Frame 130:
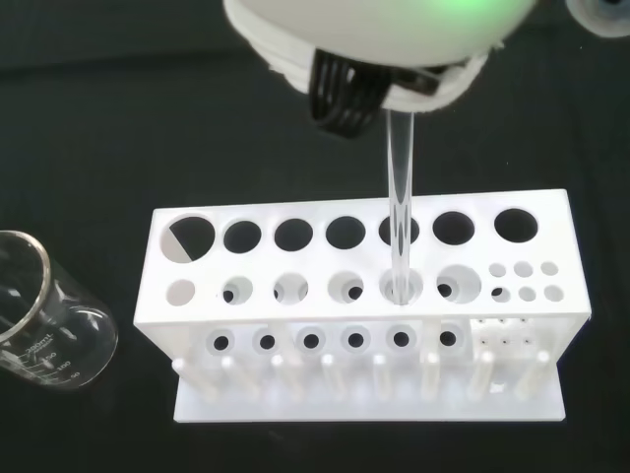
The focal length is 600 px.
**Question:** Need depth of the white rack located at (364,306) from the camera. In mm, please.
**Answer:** 302

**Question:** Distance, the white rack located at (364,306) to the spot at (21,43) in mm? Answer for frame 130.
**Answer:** 449

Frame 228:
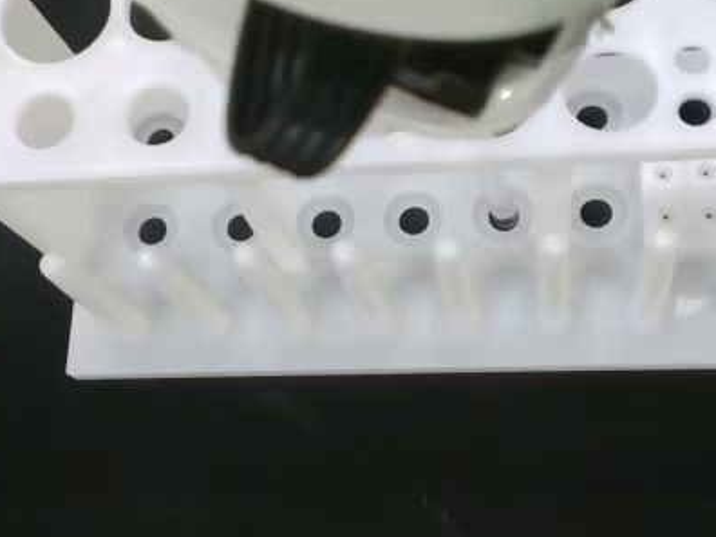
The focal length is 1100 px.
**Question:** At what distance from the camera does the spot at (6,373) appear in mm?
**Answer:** 366

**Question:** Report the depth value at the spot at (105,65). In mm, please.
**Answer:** 291

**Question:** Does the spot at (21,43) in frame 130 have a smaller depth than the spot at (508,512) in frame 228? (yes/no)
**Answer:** no

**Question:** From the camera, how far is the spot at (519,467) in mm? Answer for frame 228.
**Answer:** 331

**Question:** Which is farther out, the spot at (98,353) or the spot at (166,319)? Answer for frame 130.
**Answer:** spot at (98,353)

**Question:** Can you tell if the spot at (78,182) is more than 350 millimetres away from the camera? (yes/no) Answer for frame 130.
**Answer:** yes

